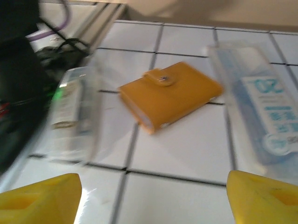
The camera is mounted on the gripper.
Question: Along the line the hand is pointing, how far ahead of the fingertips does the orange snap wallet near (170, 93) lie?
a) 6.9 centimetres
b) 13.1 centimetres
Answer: b) 13.1 centimetres

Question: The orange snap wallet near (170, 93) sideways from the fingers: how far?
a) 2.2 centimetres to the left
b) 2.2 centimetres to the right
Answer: b) 2.2 centimetres to the right

